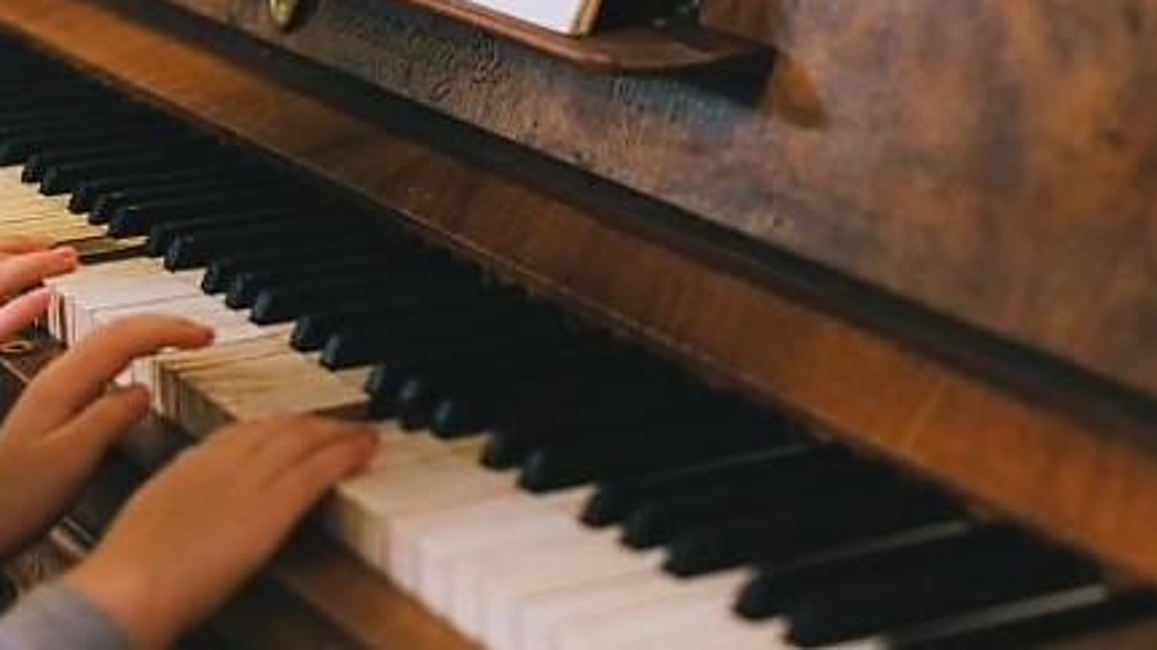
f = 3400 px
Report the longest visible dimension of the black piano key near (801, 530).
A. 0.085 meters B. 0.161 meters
A
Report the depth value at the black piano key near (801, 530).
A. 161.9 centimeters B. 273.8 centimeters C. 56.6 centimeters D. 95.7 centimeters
D
